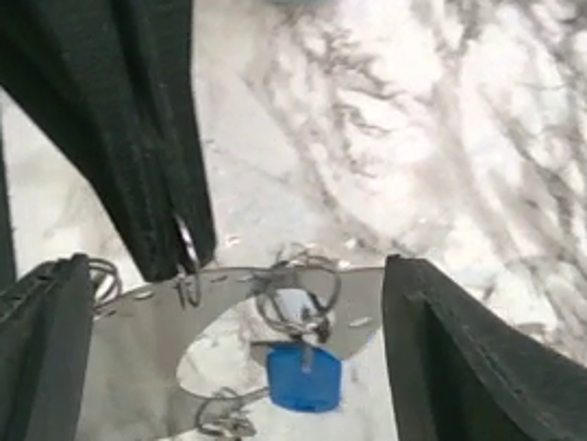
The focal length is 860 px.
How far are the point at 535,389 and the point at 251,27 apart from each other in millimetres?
462

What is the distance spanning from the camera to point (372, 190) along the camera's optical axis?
48.5 cm

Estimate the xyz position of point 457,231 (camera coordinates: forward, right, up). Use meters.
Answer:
(0.481, 0.091, -0.006)

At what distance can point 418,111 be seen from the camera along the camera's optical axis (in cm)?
51.3

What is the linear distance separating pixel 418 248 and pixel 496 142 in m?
0.090

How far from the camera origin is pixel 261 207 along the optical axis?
0.472 m

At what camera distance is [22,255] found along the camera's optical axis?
1.453ft

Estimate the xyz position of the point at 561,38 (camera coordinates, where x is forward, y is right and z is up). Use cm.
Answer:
(55.4, 17.5, 11.9)

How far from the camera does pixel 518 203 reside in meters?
0.494

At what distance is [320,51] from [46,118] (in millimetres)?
345

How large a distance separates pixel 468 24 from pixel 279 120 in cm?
14.8

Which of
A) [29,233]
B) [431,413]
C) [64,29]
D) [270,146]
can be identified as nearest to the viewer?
[431,413]

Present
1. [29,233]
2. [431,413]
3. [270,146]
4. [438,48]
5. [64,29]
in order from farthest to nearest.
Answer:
[438,48] > [270,146] > [29,233] > [64,29] > [431,413]

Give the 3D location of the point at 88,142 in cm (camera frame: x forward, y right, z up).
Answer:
(18.6, -4.5, 1.7)

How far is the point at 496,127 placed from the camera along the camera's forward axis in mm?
516

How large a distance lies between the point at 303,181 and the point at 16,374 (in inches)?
15.02

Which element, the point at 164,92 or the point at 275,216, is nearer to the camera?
the point at 164,92

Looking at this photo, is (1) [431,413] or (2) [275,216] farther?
(2) [275,216]

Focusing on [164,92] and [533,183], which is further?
[533,183]

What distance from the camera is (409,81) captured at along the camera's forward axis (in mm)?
523

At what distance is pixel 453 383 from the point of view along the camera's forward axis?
0.097 m

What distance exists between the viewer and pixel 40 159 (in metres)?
0.468

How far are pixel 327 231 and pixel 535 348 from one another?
0.371 meters
